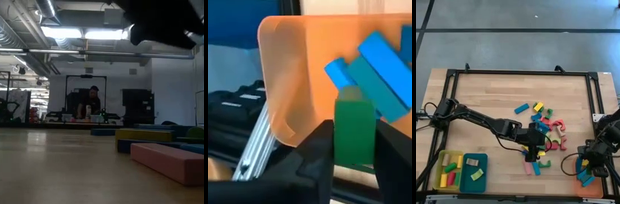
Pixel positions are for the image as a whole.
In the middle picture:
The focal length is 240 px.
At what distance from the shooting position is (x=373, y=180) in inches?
11.11

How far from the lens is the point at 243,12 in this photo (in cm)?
67.2

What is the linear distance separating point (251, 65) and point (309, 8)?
51.15 inches

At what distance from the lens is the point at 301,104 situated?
28.2cm

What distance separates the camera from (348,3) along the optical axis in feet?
0.753

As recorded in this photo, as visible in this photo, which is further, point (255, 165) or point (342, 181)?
point (342, 181)

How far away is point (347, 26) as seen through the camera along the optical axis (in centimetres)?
23.7

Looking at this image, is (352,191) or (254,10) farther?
(254,10)

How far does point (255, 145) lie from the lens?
25.7 centimetres

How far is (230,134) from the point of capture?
389 mm

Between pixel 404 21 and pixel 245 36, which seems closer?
pixel 404 21

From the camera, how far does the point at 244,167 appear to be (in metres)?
0.252

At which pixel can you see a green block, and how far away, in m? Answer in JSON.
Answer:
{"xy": [354, 133], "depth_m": 0.088}

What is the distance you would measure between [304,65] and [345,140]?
197mm

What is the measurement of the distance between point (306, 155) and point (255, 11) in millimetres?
672

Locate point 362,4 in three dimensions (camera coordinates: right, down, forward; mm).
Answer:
(51, -94, 222)

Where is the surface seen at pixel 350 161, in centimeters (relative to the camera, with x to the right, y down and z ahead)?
(1.5, 2.2, 8.9)

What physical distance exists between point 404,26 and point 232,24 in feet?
2.014
